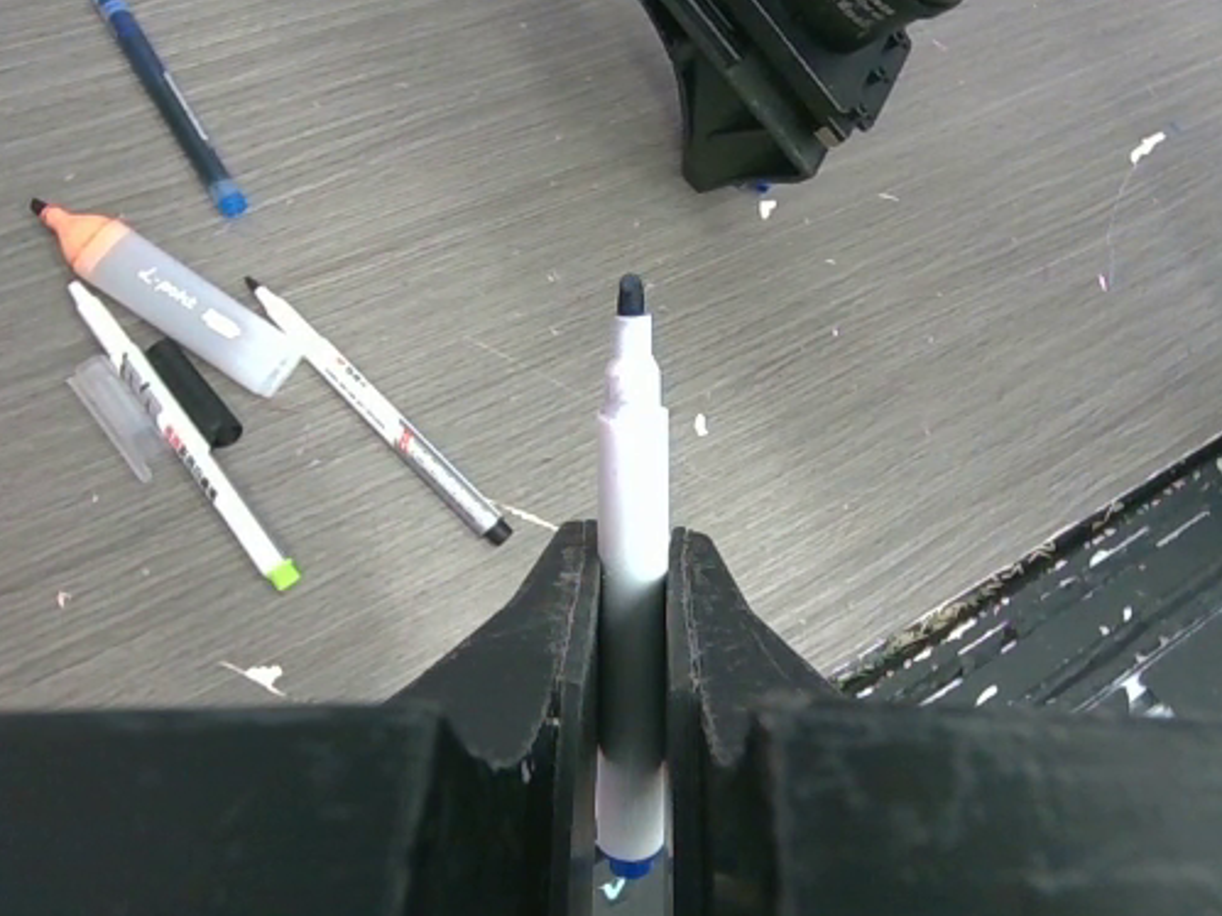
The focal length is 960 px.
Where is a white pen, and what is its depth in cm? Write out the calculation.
Position in the image: (131, 361)
Opposite edges: (73, 282), (290, 587)
Span in pixels = √((290 - 73)² + (587 - 282)²) = 374 px
True span ≈ 12.9 cm
Depth = focal length · true span / span in pixels = 960 · 12.9 / 374 = 33.1 cm
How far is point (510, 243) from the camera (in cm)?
38.6
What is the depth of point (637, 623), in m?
0.121
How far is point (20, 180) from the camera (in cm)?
33.4
